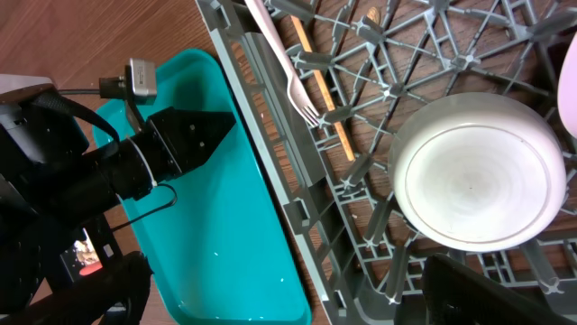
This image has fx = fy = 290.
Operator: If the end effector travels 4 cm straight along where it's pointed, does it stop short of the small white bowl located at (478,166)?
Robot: Yes
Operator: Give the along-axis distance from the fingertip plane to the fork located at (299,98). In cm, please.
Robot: 23.1
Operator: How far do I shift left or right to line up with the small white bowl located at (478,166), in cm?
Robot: right by 12.3
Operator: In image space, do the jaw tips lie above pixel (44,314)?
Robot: Yes
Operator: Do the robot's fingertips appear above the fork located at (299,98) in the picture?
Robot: No
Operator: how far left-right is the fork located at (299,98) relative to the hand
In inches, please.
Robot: right by 0.5
